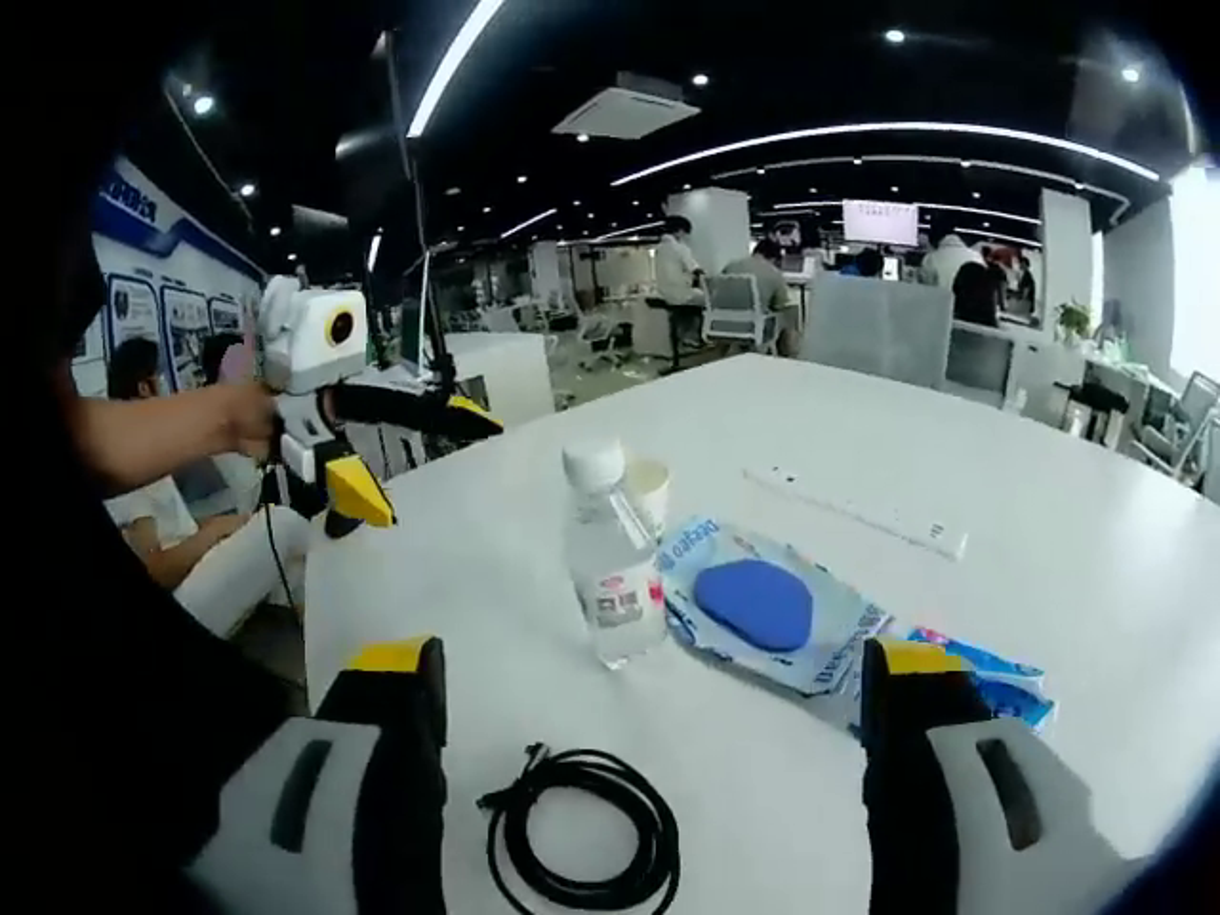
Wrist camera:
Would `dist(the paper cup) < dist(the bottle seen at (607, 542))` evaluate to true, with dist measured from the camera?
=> no
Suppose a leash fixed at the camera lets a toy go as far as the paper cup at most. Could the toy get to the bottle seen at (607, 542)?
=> yes
